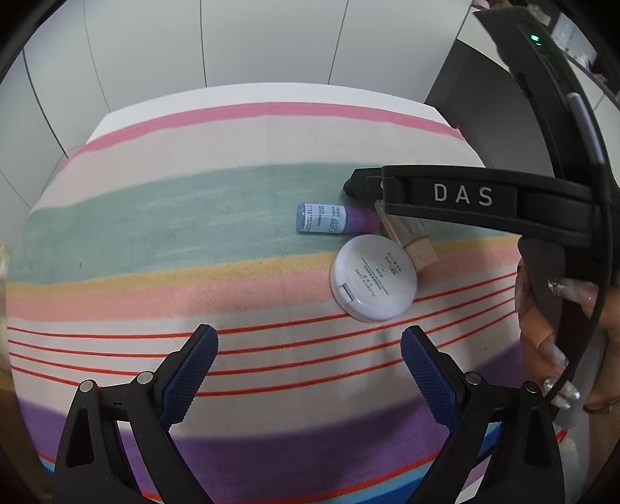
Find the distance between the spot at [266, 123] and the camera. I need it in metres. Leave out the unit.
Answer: 0.215
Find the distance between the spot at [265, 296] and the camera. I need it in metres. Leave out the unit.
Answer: 0.145
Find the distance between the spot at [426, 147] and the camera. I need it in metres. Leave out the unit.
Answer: 0.241
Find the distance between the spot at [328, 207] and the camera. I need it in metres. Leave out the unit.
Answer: 0.155
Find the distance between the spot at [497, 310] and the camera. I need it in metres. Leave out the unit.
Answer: 0.164
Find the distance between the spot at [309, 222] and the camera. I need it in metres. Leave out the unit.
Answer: 0.154
